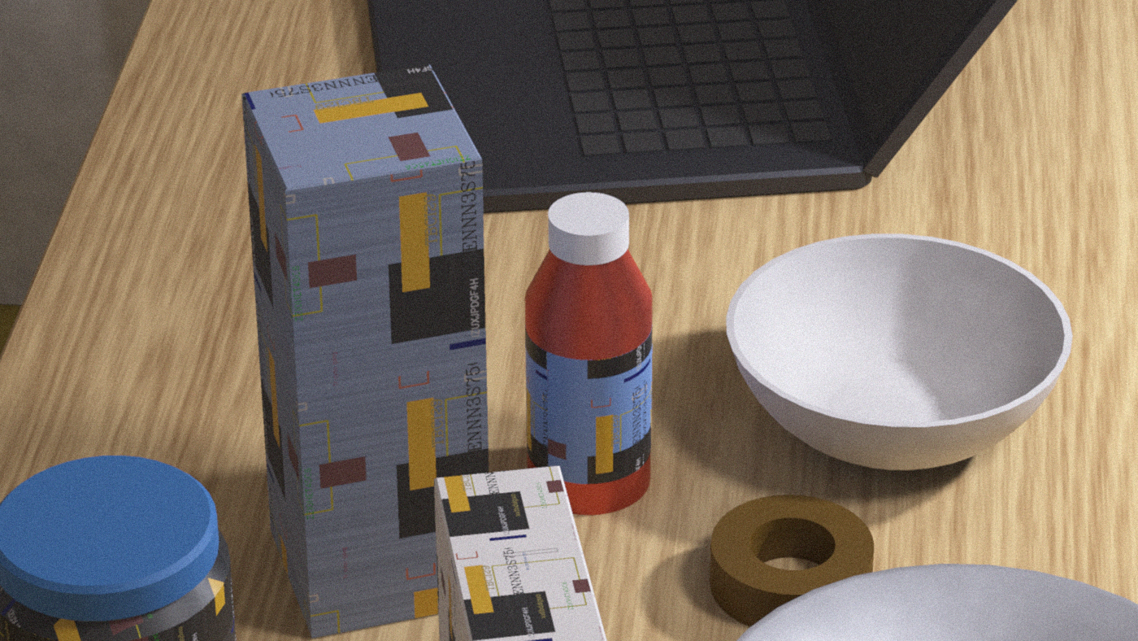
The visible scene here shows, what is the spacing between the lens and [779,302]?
54.60 inches

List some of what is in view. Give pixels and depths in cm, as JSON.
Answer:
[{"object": "bowl", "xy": [897, 347], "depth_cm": 140.1}]

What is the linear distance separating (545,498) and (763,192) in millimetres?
478

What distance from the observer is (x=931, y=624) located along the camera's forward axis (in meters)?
1.244

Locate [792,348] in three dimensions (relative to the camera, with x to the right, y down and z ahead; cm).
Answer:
(9.1, 1.1, 138.7)

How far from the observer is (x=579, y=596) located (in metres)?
1.016

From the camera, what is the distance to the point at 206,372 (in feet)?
4.602

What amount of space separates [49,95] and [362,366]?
5.913 feet

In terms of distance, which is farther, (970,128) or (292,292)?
(970,128)

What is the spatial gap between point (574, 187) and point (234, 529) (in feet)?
0.869

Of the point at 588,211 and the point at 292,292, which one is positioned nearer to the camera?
the point at 292,292

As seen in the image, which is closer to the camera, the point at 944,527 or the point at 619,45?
the point at 944,527

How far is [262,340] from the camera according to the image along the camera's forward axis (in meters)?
1.254

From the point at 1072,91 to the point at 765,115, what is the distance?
151 millimetres

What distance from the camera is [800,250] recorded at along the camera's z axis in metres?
1.392

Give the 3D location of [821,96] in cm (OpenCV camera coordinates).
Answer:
(11.5, -10.2, 156.3)

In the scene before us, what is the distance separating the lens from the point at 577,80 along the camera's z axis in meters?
1.573

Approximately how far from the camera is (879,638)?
1.239 metres
